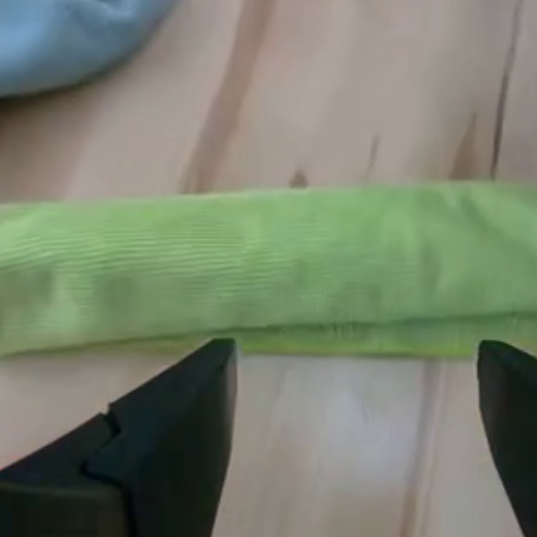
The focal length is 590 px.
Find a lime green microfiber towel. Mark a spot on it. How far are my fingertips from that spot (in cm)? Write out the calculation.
Where the fingertips would meet: at (359, 364), depth: about 11.0 cm
Lime green microfiber towel: at (386, 272), depth: about 21.2 cm
Ahead = object depth - fingertip depth = 21.2 - 11.0 = 10.2 cm
Right of the fingertips: about 1.9 cm
Down from the fingertips: about -1.5 cm
Distance = sqrt(ahead^2 + right^2 + down^2) = sqrt(10.2^2 + 1.9^2 + (-1.5)^2) = 10.5 cm
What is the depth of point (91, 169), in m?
0.242
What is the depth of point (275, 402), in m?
0.218
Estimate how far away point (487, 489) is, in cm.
21.5
